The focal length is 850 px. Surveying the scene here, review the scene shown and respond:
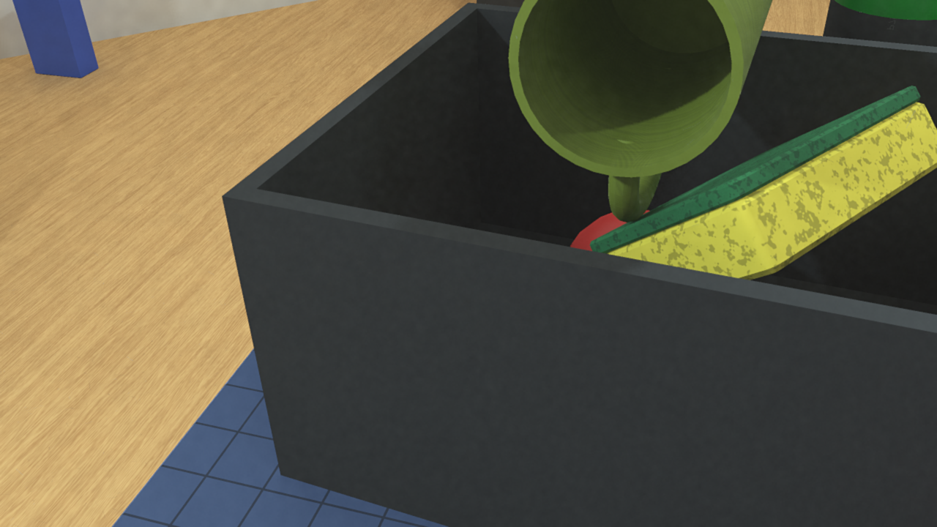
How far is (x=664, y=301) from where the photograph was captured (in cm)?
21.6

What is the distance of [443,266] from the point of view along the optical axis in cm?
23.7

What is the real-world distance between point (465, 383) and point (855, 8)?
11.78 inches

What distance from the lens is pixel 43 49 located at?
117.08 inches

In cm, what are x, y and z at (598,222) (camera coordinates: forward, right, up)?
(35.2, 5.4, 1.7)

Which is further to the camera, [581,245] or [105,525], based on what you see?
[105,525]

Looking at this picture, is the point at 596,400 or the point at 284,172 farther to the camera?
the point at 284,172

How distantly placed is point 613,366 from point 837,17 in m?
0.293

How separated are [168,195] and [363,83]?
880 millimetres

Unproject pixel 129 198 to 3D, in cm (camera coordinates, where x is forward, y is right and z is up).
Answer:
(226.3, -89.9, 17.2)

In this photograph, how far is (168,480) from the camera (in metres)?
0.321

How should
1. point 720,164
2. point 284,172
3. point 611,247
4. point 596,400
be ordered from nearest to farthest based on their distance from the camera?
1. point 596,400
2. point 284,172
3. point 611,247
4. point 720,164

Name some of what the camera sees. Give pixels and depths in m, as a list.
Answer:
- sponge [787,195]: 0.259 m

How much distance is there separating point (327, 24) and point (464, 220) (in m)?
3.183

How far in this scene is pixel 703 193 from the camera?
0.260m

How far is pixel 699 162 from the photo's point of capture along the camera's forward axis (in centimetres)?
40.0

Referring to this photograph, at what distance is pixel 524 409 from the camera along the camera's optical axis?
10.04 inches

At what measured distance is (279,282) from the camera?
265 mm
